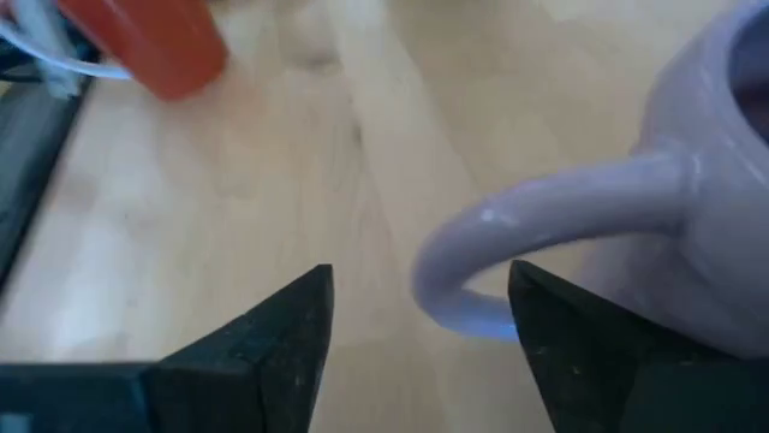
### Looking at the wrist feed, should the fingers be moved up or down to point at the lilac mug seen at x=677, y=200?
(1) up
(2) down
1

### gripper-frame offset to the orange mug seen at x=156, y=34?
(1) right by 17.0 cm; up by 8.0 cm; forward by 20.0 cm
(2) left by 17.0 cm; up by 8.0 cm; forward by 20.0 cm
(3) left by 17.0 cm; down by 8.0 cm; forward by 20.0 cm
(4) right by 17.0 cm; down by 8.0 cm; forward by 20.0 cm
2

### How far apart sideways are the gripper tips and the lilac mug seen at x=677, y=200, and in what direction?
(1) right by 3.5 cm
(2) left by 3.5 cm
1

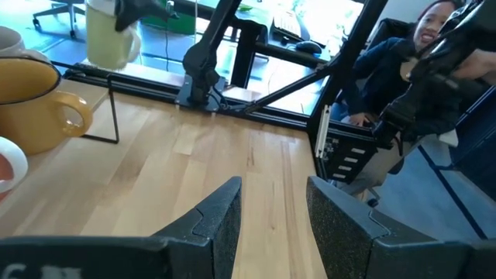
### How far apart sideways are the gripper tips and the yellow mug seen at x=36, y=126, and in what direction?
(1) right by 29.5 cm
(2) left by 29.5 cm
2

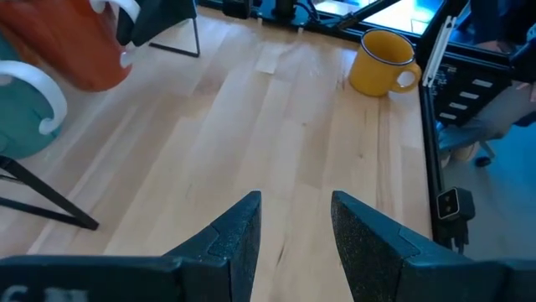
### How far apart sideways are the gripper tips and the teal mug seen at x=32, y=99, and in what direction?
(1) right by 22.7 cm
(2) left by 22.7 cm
2

